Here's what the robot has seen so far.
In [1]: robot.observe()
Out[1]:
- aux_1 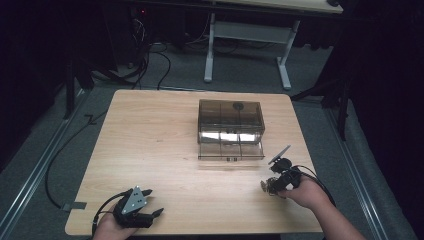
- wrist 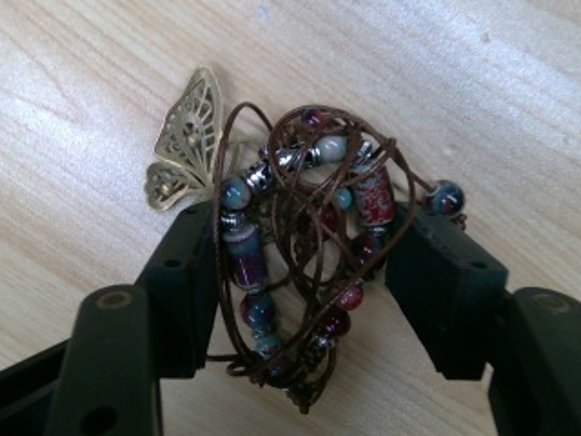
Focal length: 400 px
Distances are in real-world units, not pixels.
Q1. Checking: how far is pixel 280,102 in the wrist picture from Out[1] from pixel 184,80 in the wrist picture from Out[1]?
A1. around 25 millimetres

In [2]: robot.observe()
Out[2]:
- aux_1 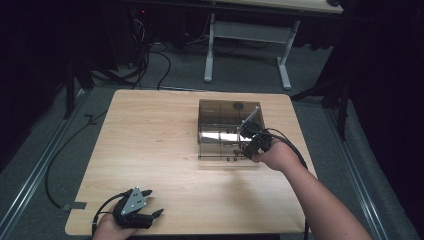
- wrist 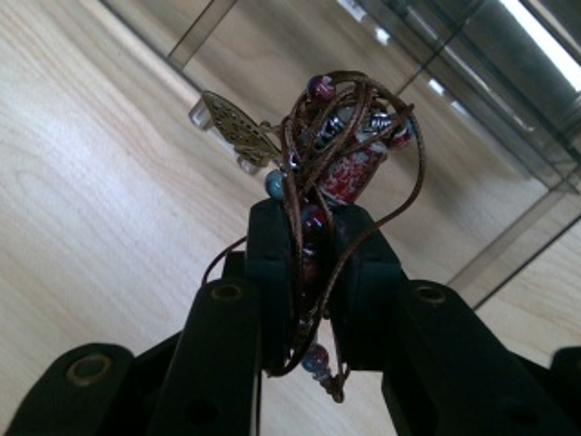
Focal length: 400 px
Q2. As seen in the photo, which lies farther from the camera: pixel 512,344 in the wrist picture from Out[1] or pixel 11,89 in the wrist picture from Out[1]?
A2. pixel 11,89 in the wrist picture from Out[1]

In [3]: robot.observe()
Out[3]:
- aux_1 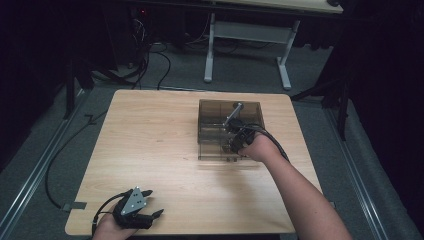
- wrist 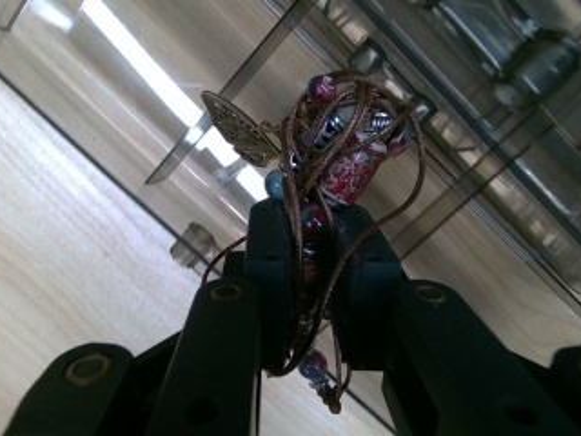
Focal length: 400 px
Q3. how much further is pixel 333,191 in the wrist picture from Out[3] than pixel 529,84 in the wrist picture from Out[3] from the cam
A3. around 30 millimetres

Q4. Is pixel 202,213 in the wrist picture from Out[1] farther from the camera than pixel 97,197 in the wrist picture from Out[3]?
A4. no

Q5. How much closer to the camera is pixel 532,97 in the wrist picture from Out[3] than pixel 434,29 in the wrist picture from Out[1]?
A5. 27 millimetres

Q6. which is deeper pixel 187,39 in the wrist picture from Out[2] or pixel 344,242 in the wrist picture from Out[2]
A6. pixel 187,39 in the wrist picture from Out[2]

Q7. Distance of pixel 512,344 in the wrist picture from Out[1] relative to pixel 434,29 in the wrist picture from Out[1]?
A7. around 74 millimetres

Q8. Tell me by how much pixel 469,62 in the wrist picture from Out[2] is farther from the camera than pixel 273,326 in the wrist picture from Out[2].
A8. around 110 millimetres

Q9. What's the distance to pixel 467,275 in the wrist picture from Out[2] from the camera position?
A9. around 201 millimetres

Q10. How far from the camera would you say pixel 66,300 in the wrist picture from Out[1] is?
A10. around 111 millimetres

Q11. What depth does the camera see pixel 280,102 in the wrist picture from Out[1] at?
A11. around 101 millimetres

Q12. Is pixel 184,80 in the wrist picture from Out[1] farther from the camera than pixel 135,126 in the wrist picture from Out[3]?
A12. no

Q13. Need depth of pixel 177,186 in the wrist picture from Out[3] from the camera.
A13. around 162 millimetres

